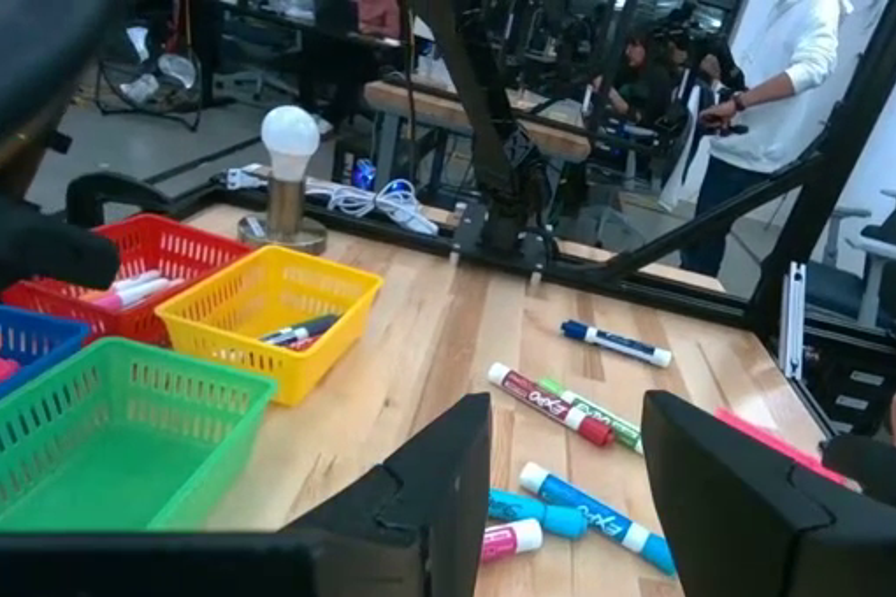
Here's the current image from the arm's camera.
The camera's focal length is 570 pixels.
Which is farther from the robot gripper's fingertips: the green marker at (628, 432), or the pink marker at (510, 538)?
green marker
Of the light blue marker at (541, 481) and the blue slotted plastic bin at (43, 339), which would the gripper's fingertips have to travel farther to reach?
blue slotted plastic bin
